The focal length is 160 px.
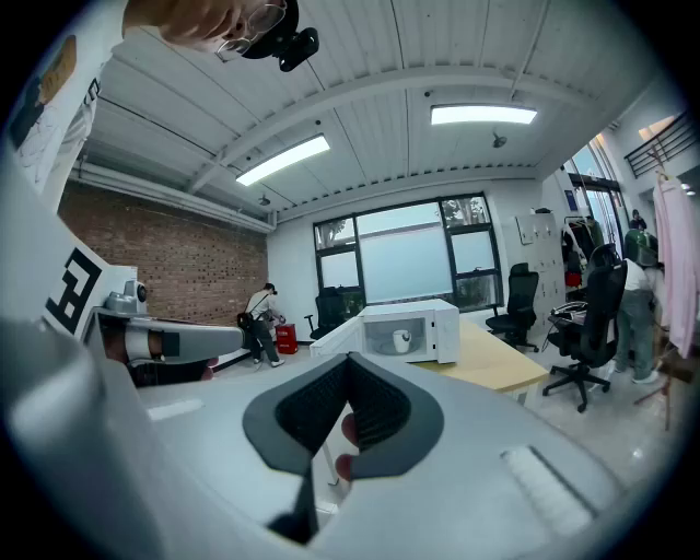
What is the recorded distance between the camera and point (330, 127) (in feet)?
4.798

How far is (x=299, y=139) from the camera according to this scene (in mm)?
1563

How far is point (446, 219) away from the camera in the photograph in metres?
2.700

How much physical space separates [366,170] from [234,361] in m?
3.884

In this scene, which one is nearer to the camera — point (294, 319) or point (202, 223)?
point (202, 223)

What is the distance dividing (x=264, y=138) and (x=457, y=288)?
3.470m

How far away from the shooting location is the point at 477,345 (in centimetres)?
76.4

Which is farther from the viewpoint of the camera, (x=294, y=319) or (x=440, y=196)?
(x=294, y=319)

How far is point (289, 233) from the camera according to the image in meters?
3.506

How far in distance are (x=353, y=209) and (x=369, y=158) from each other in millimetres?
1175

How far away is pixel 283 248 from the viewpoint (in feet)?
11.584

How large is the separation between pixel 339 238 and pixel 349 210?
2.006ft

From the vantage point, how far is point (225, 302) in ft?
8.171

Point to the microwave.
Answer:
[412, 330]

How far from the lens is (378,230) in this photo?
312.5 cm

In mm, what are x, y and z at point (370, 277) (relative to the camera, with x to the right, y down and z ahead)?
(376, 3, 3155)

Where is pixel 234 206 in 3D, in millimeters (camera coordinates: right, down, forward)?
(-2227, -1363, 2652)
